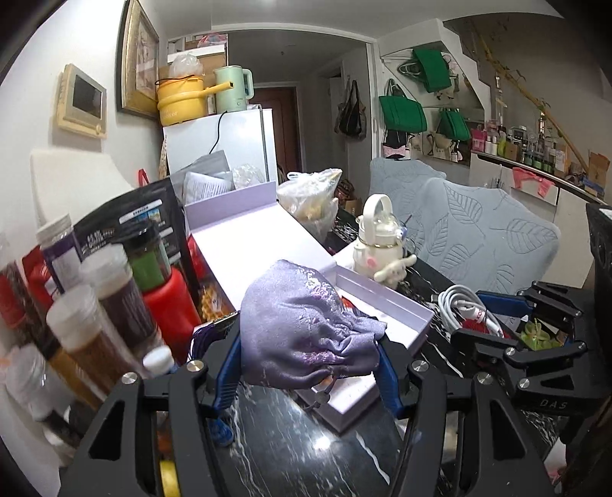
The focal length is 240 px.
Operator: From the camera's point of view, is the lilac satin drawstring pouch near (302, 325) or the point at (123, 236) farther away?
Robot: The point at (123, 236)
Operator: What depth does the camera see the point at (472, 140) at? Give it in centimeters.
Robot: 128.3 centimeters
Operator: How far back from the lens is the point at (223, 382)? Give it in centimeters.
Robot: 7.2 centimeters
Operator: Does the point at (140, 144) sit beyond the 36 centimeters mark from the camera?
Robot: Yes
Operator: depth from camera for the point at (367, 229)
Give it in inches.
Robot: 15.1 inches
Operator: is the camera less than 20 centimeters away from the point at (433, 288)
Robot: No
